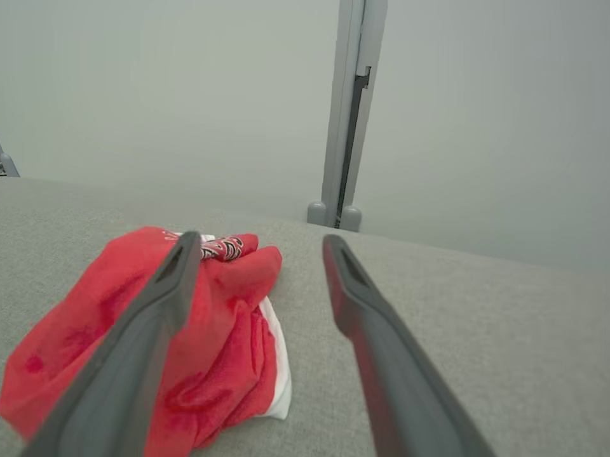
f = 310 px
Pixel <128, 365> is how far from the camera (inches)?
2.3 inches
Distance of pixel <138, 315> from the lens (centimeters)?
6.8 centimeters
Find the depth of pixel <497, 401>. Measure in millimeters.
203 millimeters
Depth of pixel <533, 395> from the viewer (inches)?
8.2 inches
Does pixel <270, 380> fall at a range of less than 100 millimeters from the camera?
no
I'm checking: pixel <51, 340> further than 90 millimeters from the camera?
yes
